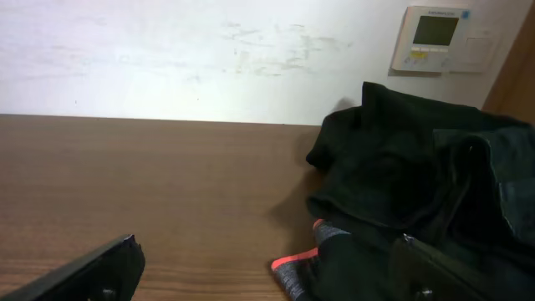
Prompt: How far should the end effector advance along its axis to be level with the black cloth at [465, 197], in mm? Format: JSON
Response: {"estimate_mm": 117}

Prompt: Checking alignment with the black cloth at [465, 197]: does the arm go left or right? Format: JSON
Response: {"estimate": "right"}

